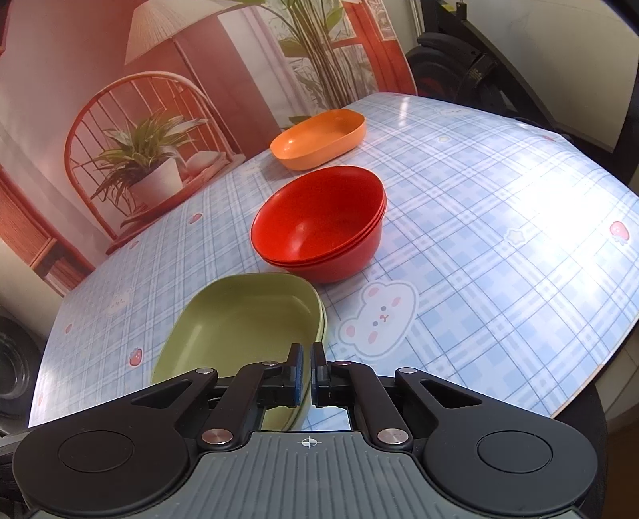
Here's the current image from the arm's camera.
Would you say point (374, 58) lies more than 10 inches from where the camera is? yes
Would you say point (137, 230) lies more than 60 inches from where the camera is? no
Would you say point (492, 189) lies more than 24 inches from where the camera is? no
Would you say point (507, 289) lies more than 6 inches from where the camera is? yes
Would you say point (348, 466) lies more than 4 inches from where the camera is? no
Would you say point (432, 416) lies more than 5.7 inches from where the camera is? no
